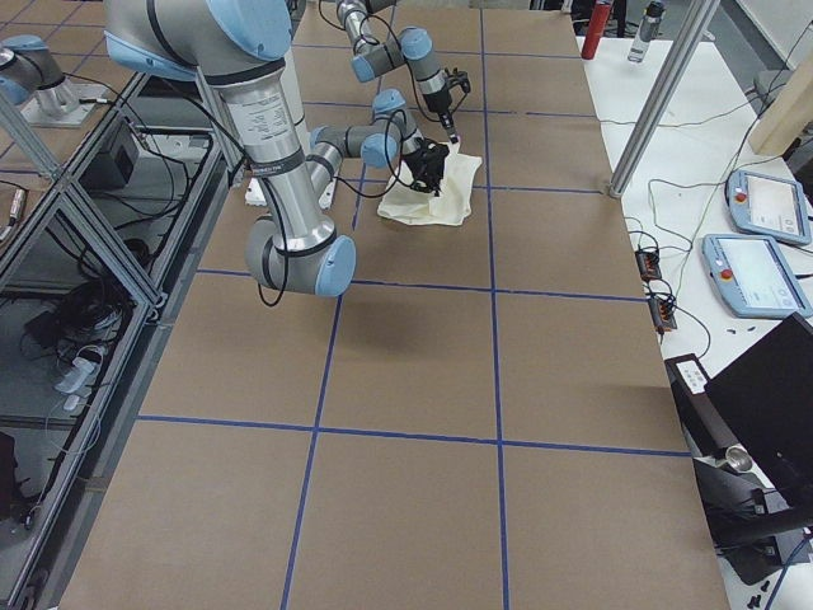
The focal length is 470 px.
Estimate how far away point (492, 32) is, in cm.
205.2
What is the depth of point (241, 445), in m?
1.003
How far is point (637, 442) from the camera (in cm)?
100.6
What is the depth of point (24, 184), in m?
1.504
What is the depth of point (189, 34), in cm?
60.1
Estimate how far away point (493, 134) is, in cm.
162.9
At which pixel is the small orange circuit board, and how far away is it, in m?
(648, 262), 1.380 m
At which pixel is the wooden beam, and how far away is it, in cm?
(789, 116), 159.1 cm
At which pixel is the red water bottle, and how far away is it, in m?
(598, 22), 1.971 m
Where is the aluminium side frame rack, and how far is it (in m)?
(94, 252), 1.776 m
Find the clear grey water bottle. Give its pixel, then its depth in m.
(647, 33), 2.000 m
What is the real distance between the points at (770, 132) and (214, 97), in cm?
184.7
